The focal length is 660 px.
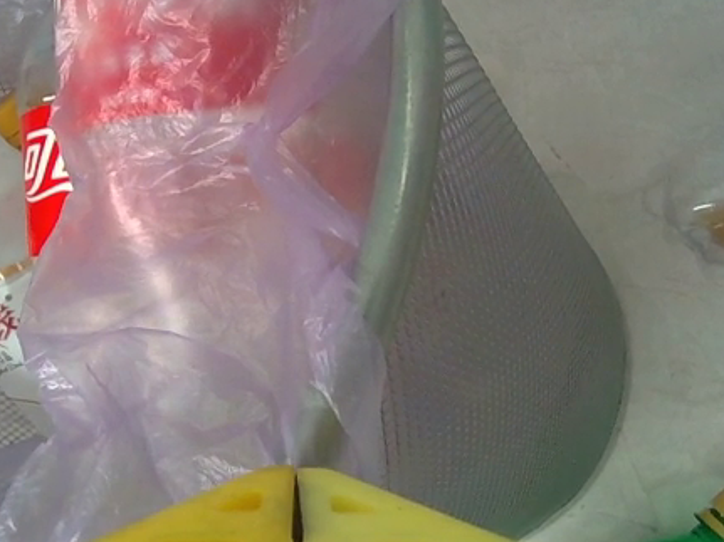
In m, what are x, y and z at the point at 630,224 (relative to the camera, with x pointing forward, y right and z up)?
(0.362, 0.139, 0.025)

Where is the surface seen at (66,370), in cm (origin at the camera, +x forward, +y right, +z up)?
(12.4, -5.8, -1.9)

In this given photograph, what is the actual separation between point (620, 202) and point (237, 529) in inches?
13.30

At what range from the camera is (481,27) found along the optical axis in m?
0.444

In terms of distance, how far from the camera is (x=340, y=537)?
7.0 centimetres

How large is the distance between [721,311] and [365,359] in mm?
278

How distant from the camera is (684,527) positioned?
31.4cm

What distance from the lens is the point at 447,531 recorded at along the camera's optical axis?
0.073 meters

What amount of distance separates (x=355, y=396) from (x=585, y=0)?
37.9 centimetres

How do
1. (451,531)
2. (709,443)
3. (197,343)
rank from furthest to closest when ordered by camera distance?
(709,443) → (197,343) → (451,531)

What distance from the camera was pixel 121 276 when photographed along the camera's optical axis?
0.404ft

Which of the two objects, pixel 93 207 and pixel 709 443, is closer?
pixel 93 207

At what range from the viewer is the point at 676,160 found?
1.177 feet

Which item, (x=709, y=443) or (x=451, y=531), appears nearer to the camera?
(x=451, y=531)

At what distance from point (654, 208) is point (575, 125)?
6.8cm

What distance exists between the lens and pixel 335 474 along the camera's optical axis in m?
0.086

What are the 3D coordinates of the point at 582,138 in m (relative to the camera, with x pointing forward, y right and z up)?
(0.388, 0.124, 0.076)

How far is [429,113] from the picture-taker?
4.40 inches

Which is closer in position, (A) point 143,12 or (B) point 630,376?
(A) point 143,12

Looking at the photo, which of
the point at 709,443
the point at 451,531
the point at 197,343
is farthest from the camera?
the point at 709,443

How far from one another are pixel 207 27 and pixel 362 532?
0.102m

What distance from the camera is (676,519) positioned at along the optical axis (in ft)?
1.038
